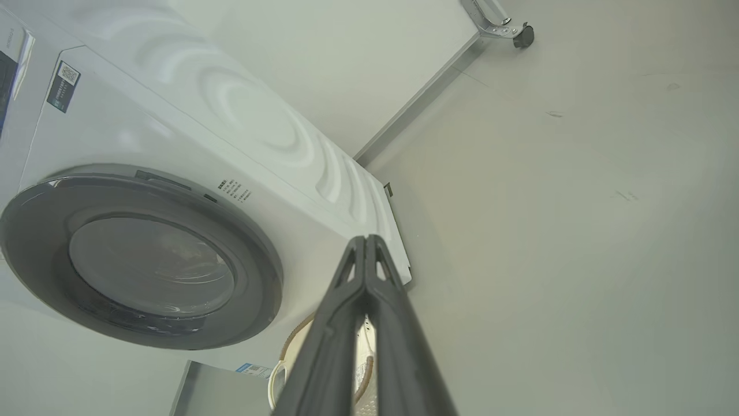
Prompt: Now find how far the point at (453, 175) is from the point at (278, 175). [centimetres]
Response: 48.0 cm

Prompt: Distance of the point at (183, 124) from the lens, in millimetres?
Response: 390 mm

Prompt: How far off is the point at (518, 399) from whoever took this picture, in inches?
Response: 15.5 in

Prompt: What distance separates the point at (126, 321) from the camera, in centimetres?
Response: 58.3 cm

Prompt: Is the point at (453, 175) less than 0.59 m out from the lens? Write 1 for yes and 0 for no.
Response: 0

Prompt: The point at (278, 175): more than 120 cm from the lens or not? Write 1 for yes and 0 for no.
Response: 0

